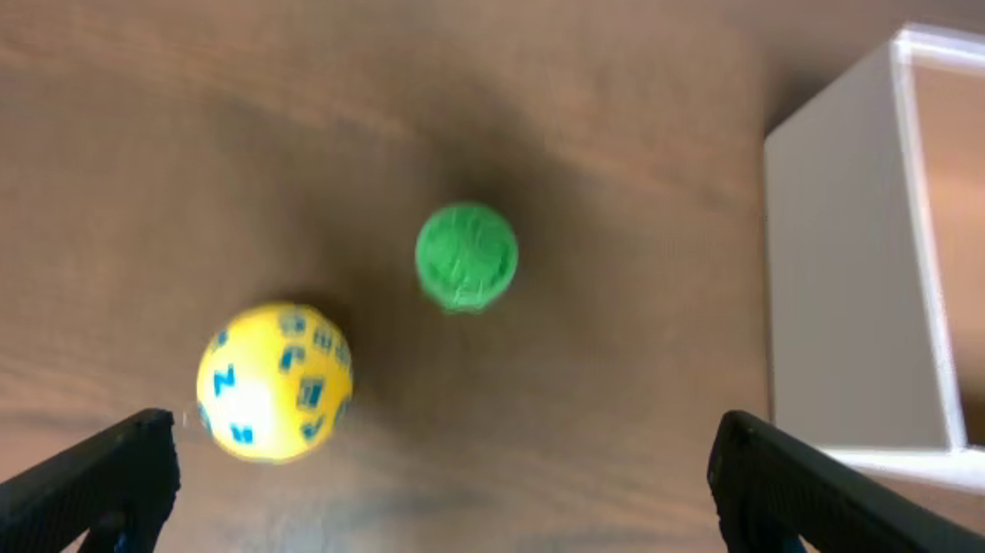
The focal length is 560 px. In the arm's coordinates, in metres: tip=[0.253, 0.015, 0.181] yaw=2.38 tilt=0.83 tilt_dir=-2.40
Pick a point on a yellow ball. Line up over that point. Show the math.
Yellow ball: at (277, 360)
Spot straight below the gripper: (400, 455)
Offset right in the picture ~ -0.052 m
Offset up in the picture ~ 0.034 m
Picture right, in the arm's axes = (cos(yaw), sin(yaw)) = (cos(2.38), sin(2.38)) = (-0.724, 0.690)
Picture up, in the arm's axes = (-sin(yaw), cos(yaw)) = (-0.690, -0.724)
Move = offset right * picture right + offset up * picture up = -0.052 * (-0.724, 0.690) + 0.034 * (-0.690, -0.724) = (0.014, -0.060) m
Target = tip + move = (0.253, 0.015) + (0.014, -0.060) = (0.267, -0.045) m
Length of the move = sqrt(0.014**2 + (-0.060)**2) = 0.062 m
Lined up to begin with (within 0.02 m)? 0.062 >= 0.02, so no
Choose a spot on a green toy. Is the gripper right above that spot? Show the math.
Green toy: at (469, 241)
Spot straight below the gripper: (400, 455)
Offset right in the picture ~ 0.029 m
Offset up in the picture ~ 0.101 m
Picture right, in the arm's axes = (cos(yaw), sin(yaw)) = (cos(2.38), sin(2.38)) = (-0.724, 0.690)
Picture up, in the arm's axes = (-sin(yaw), cos(yaw)) = (-0.690, -0.724)
Move = offset right * picture right + offset up * picture up = 0.029 * (-0.724, 0.690) + 0.101 * (-0.690, -0.724) = (-0.091, -0.053) m
Target = tip + move = (0.253, 0.015) + (-0.091, -0.053) = (0.162, -0.038) m
Length of the move = sqrt((-0.091)**2 + (-0.053)**2) = 0.105 m
Lined up (within 0.02 m)? 0.105 >= 0.02, so no
